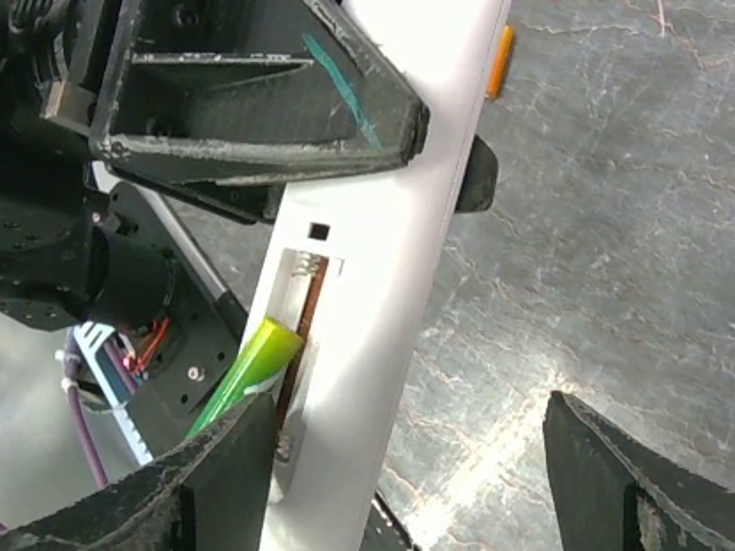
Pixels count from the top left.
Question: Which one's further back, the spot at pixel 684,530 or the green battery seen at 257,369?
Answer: the green battery seen at 257,369

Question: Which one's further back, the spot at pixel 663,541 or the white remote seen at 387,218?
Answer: the white remote seen at 387,218

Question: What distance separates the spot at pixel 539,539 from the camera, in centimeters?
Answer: around 33cm

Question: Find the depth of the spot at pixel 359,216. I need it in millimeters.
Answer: around 149mm

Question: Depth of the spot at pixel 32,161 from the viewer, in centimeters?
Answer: around 29cm

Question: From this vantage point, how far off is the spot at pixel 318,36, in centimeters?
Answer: around 15cm

